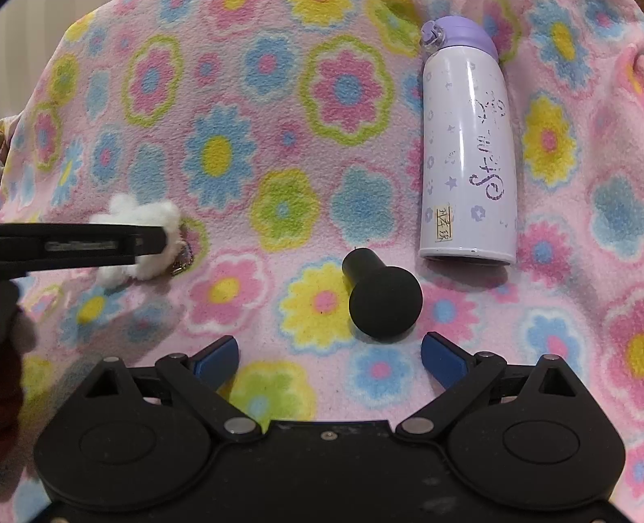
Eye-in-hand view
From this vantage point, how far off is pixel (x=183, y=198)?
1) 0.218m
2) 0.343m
1
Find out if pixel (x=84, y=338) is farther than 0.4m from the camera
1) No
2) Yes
1
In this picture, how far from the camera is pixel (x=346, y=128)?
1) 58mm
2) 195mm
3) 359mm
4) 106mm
2
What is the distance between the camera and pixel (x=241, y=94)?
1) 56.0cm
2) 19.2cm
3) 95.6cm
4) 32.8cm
2
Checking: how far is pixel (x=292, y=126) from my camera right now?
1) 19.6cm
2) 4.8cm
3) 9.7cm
1
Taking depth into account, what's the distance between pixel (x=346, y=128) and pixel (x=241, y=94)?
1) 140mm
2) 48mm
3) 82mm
3
